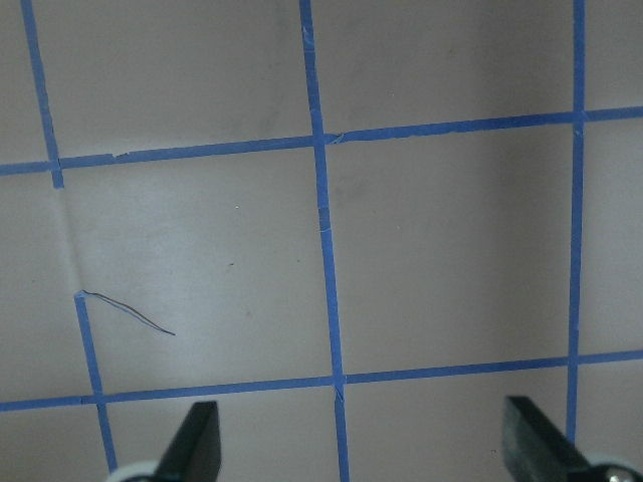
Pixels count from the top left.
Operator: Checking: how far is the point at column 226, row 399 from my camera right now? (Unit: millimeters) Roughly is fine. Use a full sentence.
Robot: The depth of the point at column 226, row 399 is 482 mm.
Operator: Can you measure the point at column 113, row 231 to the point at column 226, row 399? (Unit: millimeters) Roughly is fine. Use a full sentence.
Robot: A straight line from the point at column 113, row 231 to the point at column 226, row 399 would be 203 mm long.
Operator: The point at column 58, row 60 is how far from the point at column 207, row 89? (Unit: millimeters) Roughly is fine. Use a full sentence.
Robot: The vector from the point at column 207, row 89 to the point at column 58, row 60 has a length of 134 mm.
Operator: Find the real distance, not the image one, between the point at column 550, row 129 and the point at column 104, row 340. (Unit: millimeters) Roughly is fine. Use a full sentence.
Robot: From the point at column 550, row 129 to the point at column 104, row 340 it is 475 mm.
